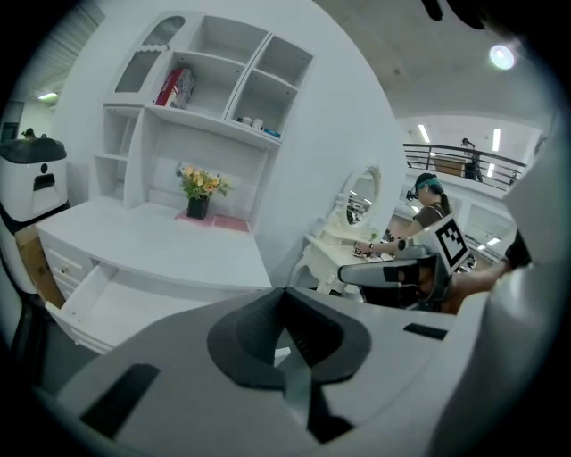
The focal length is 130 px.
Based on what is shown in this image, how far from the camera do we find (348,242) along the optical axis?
4.068 feet

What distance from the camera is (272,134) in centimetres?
58.3

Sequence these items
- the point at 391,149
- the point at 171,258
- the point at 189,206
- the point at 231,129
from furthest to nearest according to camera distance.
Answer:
1. the point at 391,149
2. the point at 189,206
3. the point at 231,129
4. the point at 171,258

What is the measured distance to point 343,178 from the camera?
113.8cm

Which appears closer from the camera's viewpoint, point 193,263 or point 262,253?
point 193,263

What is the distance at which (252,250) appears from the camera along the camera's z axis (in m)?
0.619

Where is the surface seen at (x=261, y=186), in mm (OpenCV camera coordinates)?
(-137, -229, 782)

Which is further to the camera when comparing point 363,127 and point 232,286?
point 363,127

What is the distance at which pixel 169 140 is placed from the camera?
58.1 centimetres

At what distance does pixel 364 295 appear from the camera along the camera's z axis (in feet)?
0.573

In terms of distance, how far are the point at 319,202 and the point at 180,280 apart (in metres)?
1.081

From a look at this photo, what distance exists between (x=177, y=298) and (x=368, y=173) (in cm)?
171.5

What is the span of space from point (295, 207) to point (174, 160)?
91.1 cm

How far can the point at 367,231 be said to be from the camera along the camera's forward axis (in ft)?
4.791

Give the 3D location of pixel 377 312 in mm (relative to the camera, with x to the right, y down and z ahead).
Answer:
(53, 50, 59)

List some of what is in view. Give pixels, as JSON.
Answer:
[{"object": "drawer", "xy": [94, 303]}]

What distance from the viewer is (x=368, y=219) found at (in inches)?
55.28

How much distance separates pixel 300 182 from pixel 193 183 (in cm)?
72.6
